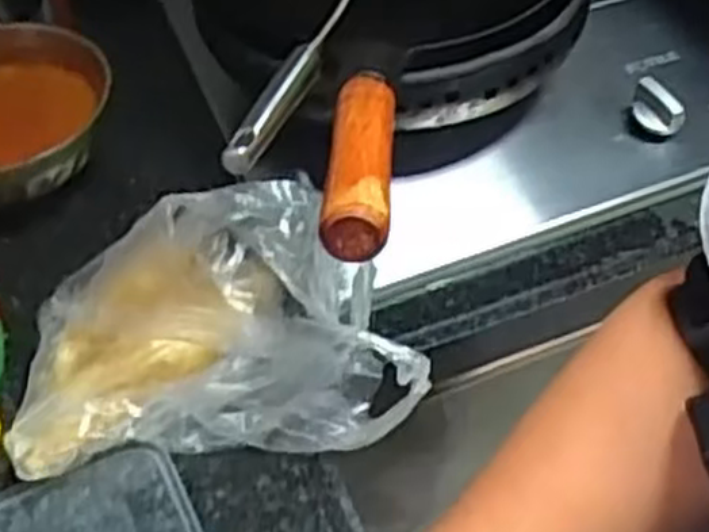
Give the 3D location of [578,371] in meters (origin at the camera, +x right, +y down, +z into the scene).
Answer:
(0.089, 0.041, 0.399)

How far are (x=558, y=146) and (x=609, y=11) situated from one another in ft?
0.596

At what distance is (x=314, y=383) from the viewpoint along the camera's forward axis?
59.9 cm

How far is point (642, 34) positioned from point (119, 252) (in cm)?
49.2

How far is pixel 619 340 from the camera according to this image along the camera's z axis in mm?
397

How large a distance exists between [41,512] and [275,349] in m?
0.165

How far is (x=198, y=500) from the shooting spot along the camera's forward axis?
0.600 metres

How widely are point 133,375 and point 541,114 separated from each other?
37.2 cm

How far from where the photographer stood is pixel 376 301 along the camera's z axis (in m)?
0.686

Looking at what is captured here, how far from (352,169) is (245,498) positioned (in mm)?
207

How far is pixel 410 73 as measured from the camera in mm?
648

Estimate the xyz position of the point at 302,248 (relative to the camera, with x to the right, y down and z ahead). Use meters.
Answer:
(-0.029, -0.011, 0.569)

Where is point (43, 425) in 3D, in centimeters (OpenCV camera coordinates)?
(-17.5, 8.9, 59.2)

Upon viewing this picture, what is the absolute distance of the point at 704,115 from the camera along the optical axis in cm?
76.0

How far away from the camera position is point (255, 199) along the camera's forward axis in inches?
22.36

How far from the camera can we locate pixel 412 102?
67.2 cm

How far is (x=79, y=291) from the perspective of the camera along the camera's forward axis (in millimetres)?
627

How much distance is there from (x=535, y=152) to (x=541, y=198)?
55mm
